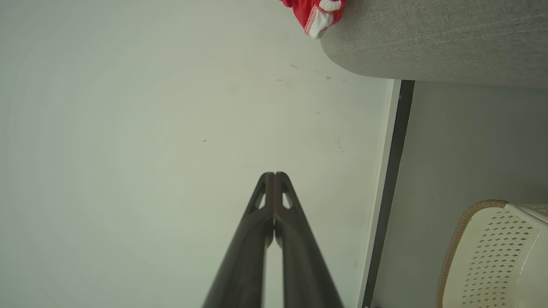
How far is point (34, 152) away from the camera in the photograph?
588 mm

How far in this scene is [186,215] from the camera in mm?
715

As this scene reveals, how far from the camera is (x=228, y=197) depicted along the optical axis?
2.311 feet

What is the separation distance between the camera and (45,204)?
2.108 feet

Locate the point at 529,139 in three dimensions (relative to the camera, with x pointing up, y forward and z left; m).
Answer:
(0.027, 0.351, -0.433)

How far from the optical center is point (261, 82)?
0.592 m

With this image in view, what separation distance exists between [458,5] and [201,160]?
2.019 ft

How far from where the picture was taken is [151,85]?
577 millimetres

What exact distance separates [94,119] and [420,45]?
2.282ft

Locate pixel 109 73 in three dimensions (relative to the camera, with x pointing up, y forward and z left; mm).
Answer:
(189, 555, 387)

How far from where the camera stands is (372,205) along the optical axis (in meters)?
0.751

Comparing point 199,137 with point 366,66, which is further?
point 199,137

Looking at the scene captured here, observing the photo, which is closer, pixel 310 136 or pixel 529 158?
pixel 529 158

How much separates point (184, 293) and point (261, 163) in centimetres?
61.2

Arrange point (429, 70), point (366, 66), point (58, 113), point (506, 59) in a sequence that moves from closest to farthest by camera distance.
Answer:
point (506, 59), point (429, 70), point (366, 66), point (58, 113)

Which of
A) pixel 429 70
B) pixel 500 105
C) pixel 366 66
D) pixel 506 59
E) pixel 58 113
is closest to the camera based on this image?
pixel 506 59

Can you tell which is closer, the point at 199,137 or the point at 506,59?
the point at 506,59

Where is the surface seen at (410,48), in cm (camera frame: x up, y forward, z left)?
(10.2, 21.9, -13.1)

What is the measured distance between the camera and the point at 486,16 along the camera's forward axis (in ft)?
0.442

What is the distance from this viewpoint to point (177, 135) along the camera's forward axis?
2.050 ft

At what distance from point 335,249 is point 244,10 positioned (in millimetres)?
785

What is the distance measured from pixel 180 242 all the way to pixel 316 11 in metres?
0.760

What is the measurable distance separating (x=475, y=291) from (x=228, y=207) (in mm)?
635
